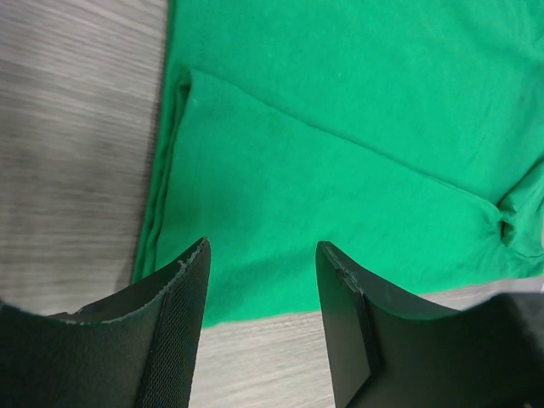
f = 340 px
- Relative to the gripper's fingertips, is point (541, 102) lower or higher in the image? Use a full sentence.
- In the image, point (541, 102) appears higher than the gripper's fingertips.
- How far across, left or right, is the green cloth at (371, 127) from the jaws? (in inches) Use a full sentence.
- The sideways correction needed to align the end effector with the green cloth at (371, 127) is 2.8 in right.
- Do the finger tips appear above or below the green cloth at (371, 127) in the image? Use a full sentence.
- The finger tips appear below the green cloth at (371, 127) in the image.
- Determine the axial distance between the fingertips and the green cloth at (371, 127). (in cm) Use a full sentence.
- Along where the gripper points, the separation between its tips and the green cloth at (371, 127) is 10.6 cm.
